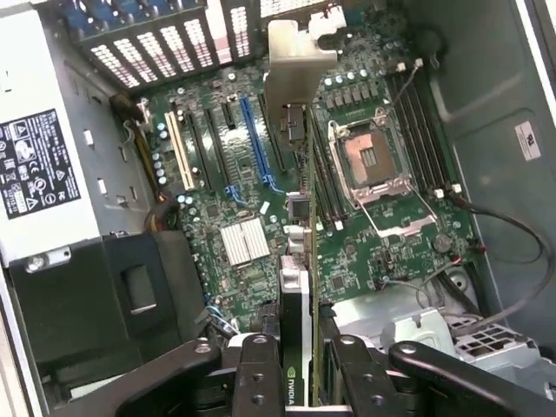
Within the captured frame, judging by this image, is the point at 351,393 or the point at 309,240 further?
the point at 309,240

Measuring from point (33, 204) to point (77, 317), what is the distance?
0.267 ft

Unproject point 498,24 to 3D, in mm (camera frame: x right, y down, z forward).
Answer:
(176, -150, 270)

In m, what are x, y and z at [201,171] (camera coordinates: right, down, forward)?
(-0.082, -0.045, 0.374)

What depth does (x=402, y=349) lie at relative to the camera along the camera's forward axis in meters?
0.10

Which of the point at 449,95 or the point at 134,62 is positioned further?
the point at 449,95

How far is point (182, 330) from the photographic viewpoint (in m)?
0.26

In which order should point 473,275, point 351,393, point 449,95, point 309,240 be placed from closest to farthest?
point 351,393 → point 309,240 → point 449,95 → point 473,275

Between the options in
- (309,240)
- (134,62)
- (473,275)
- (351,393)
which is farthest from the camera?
(473,275)

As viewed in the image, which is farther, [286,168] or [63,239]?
[286,168]

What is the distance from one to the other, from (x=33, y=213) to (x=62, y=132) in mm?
58

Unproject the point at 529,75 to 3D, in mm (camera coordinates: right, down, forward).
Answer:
(188, -103, 252)

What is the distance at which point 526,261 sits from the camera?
312 millimetres

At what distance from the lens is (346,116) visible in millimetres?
382

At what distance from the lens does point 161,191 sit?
0.35 m

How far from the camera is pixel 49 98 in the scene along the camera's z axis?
23.0cm

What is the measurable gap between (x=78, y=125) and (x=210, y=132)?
146mm

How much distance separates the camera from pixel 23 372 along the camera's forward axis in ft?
0.72

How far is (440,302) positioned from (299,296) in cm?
32.5

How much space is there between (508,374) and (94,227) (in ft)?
1.18

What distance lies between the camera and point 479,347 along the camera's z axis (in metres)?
0.32

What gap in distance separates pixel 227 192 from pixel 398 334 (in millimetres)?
214

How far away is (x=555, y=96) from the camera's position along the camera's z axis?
235 mm
